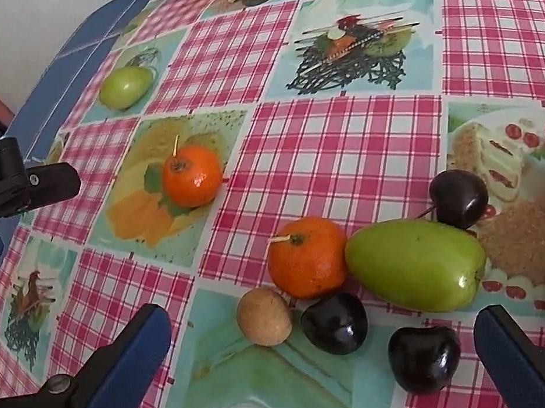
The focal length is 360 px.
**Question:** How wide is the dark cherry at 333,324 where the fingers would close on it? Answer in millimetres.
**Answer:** 26 millimetres

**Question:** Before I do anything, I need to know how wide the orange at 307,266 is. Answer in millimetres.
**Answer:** 32 millimetres

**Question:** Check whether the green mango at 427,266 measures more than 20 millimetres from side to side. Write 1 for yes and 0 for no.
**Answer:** 1

